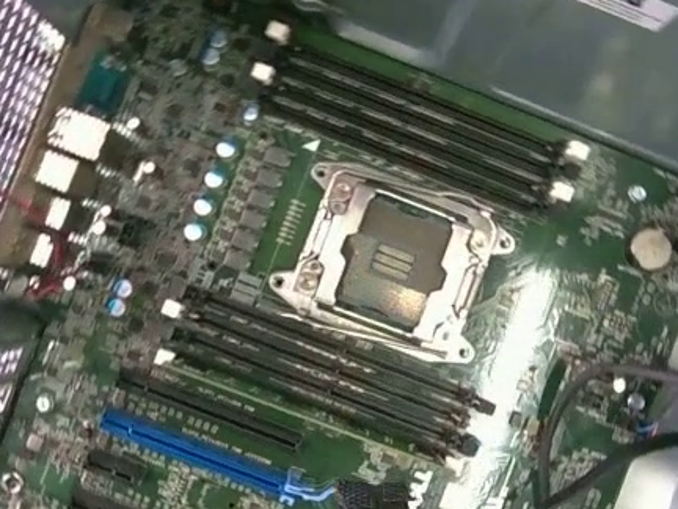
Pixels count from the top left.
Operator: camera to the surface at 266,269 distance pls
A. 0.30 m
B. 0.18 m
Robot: A. 0.30 m
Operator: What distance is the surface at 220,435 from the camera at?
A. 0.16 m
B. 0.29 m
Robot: B. 0.29 m
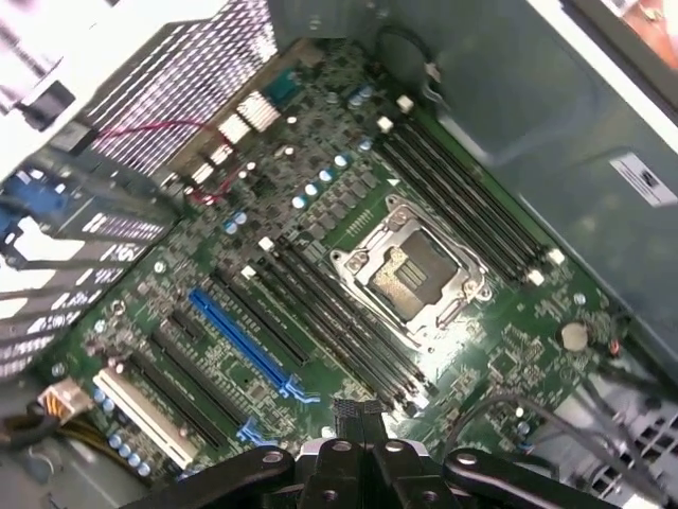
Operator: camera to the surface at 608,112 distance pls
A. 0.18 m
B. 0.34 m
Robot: A. 0.18 m
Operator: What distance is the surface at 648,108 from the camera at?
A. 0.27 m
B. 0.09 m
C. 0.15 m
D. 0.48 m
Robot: C. 0.15 m
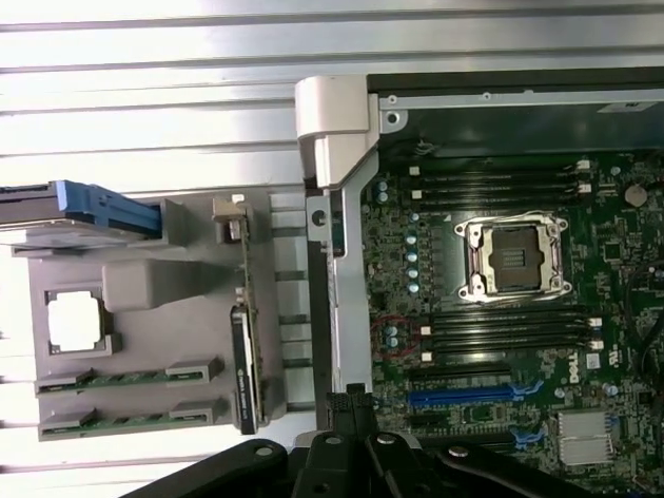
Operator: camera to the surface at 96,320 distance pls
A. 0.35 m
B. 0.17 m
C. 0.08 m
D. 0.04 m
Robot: A. 0.35 m
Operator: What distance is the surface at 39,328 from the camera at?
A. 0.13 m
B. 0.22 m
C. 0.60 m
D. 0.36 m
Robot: D. 0.36 m
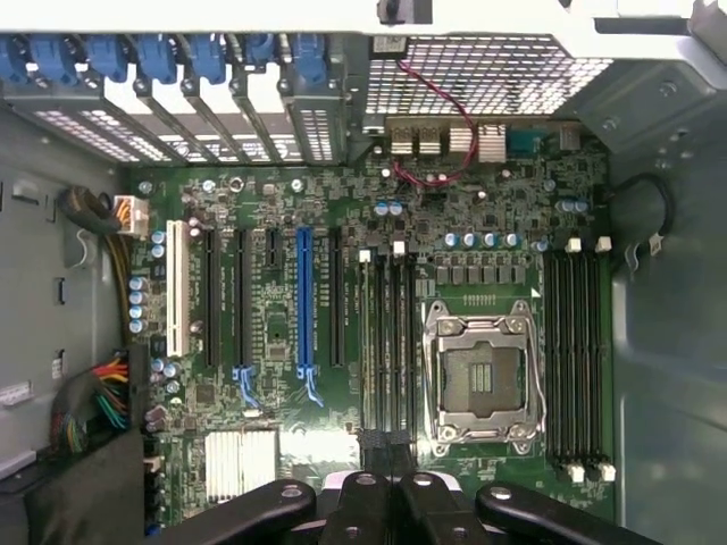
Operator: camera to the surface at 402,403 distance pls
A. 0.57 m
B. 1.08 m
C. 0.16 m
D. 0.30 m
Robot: D. 0.30 m
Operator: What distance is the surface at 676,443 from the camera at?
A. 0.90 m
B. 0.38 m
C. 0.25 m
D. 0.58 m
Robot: C. 0.25 m
